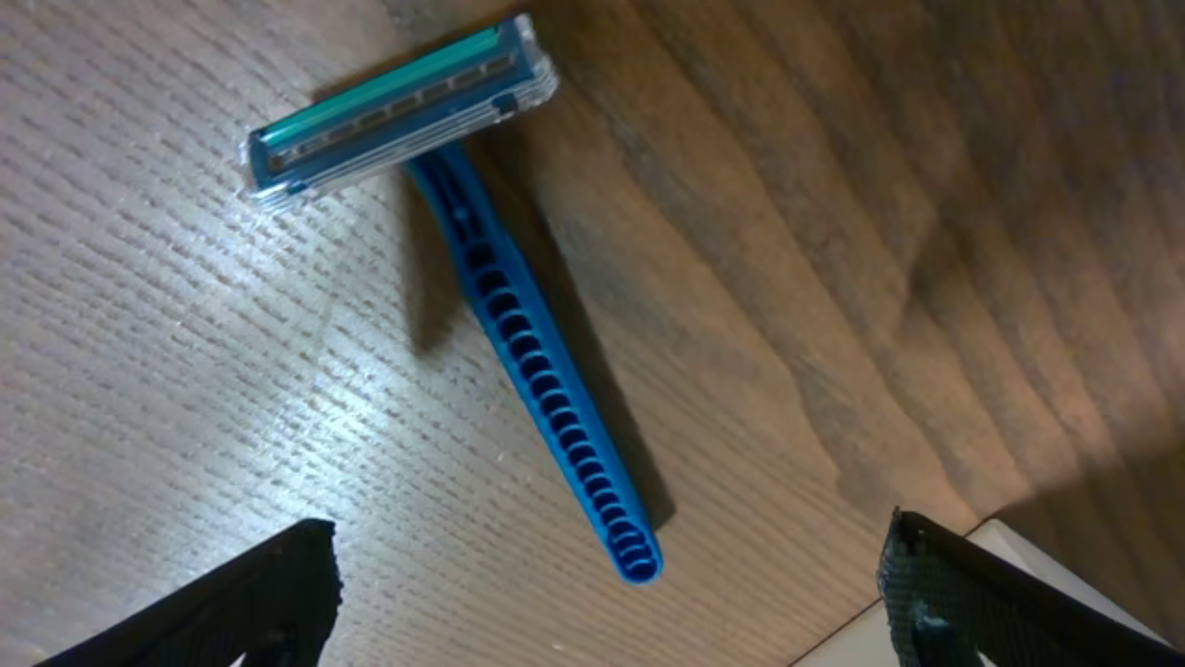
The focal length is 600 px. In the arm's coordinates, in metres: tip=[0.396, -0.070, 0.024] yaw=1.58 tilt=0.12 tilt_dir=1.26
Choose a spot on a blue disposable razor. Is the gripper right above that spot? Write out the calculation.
Blue disposable razor: at (397, 119)
Spot straight below the gripper: (576, 442)
Error right in the picture: about -0.025 m
Error up in the picture: about 0.061 m
Picture right, in the arm's axes = (cos(yaw), sin(yaw)) = (cos(1.58), sin(1.58)) = (-0.009, 1.000)
Picture up, in the arm's axes = (-sin(yaw), cos(yaw)) = (-1.000, -0.009)
Move = error right * picture right + error up * picture up = -0.025 * (-0.009, 1.000) + 0.061 * (-1.000, -0.009) = (-0.061, -0.026) m
Target = tip + move = (0.396, -0.070) + (-0.061, -0.026) = (0.335, -0.096) m
Length of the move = sqrt((-0.061)^2 + (-0.026)^2) = 0.066 m
Lined up (within 0.02 m)? 0.066 >= 0.02, so no
